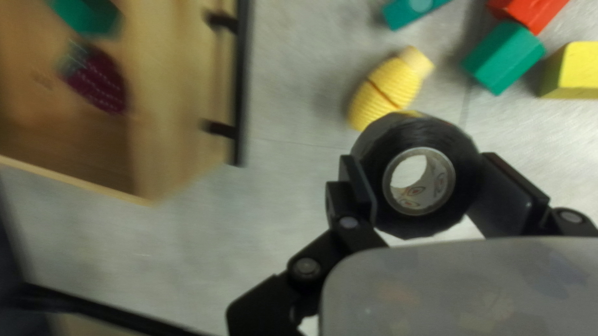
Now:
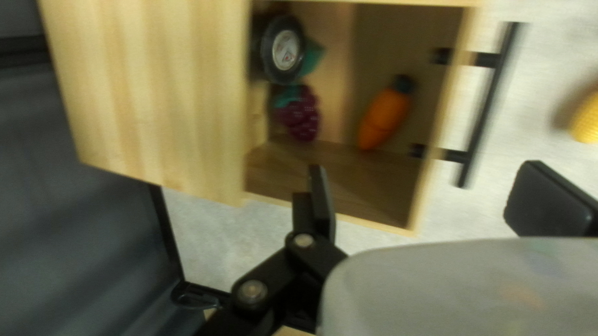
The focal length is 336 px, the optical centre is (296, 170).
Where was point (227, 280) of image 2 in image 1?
[68, 280]
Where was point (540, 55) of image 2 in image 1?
[323, 42]
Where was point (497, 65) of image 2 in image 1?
[238, 32]
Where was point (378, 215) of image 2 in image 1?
[115, 182]
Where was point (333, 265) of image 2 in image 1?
on the gripper
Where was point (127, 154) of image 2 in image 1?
out of view
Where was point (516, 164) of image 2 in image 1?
[316, 153]
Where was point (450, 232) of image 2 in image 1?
[269, 225]
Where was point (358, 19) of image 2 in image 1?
out of view
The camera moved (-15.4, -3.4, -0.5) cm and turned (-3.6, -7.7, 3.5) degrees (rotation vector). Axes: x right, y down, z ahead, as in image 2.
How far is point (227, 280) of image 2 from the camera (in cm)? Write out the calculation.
Same point in image 1: (68, 280)
Lens distortion: small
Without the rotation = (68, 280) rotated by (3.6, 7.7, -3.5) degrees = (138, 261)
Parallax in x = 138 - 227 = -89 px
Pixels from centre = 138 - 296 = -158 px
Depth = (focal length · move right - pixels from centre · move ahead) / parallax = (336 · (-15.4) - (-158) · (-0.5)) / (-89) = (-5174.4 - 79) / (-89) = -5253.4 / (-89) = 59.0 cm
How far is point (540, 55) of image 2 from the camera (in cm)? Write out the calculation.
Same point in image 1: (323, 42)
Lens distortion: small
Without the rotation = (323, 42) rotated by (3.6, 7.7, -3.5) degrees = (362, 12)
Parallax in x = 362 - 540 = -178 px
Pixels from centre = 362 - 296 = 66 px
Depth = (focal length · move right - pixels from centre · move ahead) / parallax = (336 · (-15.4) - 66 · (-0.5)) / (-178) = (-5174.4 - (-33)) / (-178) = -5141.4 / (-178) = 28.9 cm
